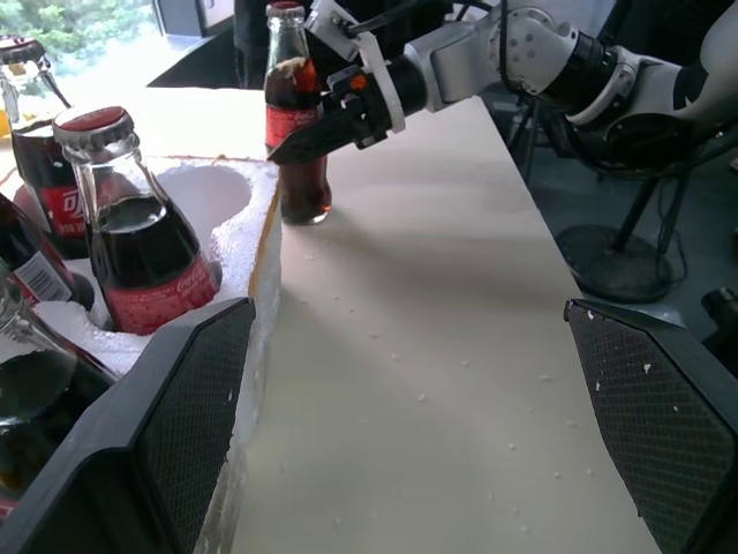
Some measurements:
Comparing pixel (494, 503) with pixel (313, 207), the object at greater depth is pixel (313, 207).
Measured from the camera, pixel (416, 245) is 39.3cm away.
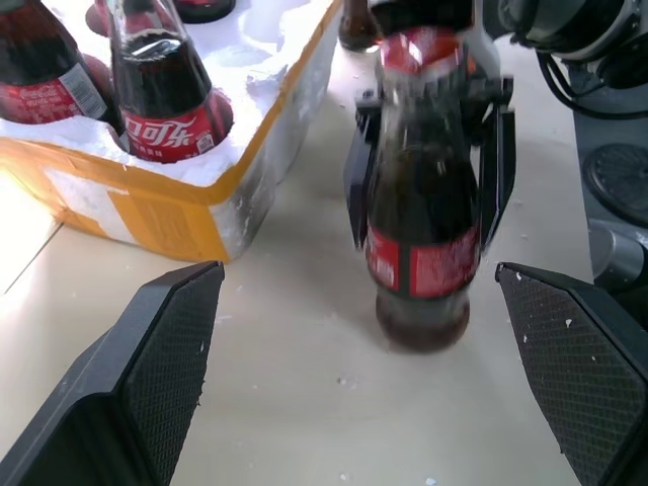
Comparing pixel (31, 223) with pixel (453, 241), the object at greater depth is pixel (31, 223).
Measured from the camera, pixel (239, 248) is 26.8cm away.
